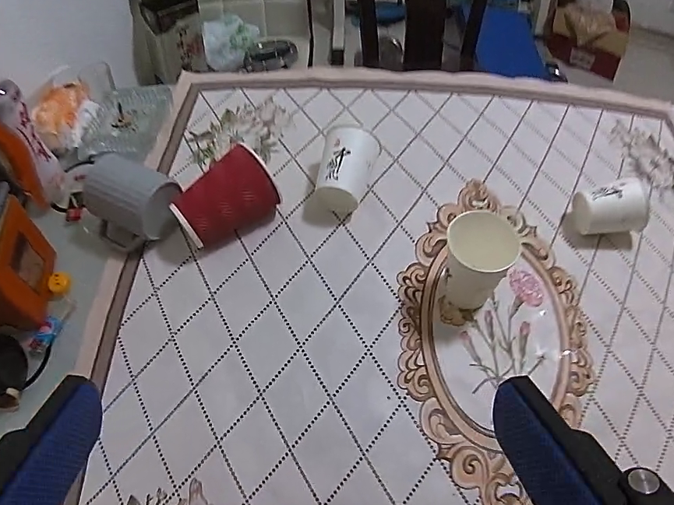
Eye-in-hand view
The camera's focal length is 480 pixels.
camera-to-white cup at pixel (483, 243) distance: 0.433 m
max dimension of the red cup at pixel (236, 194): 0.113 m
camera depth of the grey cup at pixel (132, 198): 0.518 m
